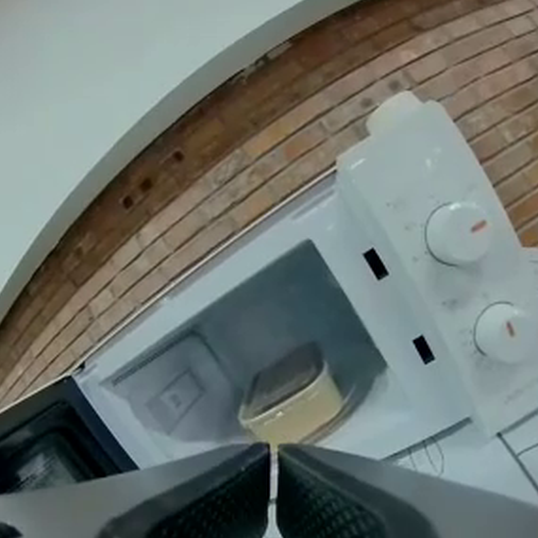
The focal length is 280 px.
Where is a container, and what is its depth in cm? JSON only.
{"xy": [293, 393], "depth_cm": 28.2}
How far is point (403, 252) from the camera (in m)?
0.169
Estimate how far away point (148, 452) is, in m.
0.302
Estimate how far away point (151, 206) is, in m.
0.718
